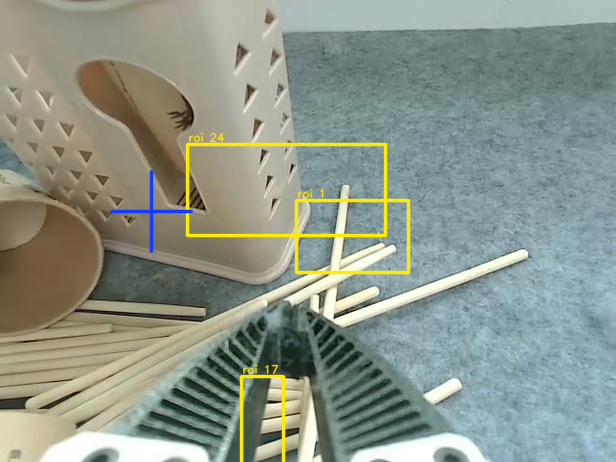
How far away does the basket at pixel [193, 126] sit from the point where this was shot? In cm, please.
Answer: ~16.5 cm
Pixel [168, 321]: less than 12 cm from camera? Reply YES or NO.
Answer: NO
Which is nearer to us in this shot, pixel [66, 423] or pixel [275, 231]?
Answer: pixel [66, 423]
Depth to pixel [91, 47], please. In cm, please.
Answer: ~14.7 cm
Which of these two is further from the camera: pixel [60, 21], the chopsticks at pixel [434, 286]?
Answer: the chopsticks at pixel [434, 286]
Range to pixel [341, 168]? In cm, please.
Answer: ~29.9 cm
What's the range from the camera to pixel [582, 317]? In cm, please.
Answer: ~21.7 cm
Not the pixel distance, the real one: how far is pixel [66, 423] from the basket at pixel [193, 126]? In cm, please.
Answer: ~12.1 cm
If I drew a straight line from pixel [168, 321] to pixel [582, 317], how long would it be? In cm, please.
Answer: ~21.0 cm
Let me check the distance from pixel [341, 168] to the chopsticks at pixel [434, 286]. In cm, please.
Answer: ~11.2 cm
